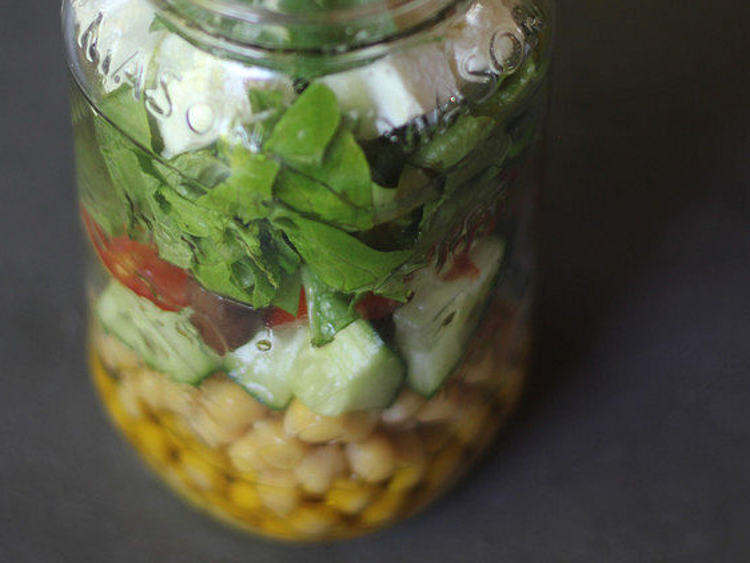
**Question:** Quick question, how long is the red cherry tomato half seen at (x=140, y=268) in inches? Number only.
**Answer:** 1.0

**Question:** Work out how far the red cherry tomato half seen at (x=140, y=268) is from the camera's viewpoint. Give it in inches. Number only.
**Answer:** 18.8

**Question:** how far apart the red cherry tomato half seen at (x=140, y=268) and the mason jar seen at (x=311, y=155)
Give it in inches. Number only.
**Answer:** 2.5

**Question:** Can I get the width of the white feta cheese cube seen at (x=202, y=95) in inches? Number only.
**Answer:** 0.8

